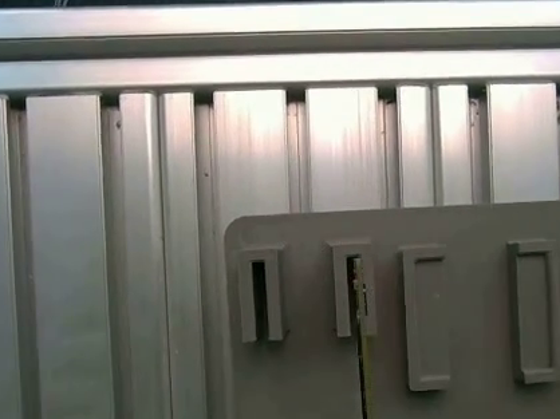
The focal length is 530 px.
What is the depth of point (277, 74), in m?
0.229
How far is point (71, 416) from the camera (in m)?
0.227
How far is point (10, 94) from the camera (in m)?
0.225
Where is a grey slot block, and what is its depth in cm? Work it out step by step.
Location: (533, 261)
Edge pixels: (532, 241), (540, 382)
Span in the image = √((540 − 532)² + (382 − 241)²) = 141 px
Physical span ≈ 5.8 cm
Depth = focal length × physical span / span in the image = 530 × 5.8 / 141 = 21.8 cm
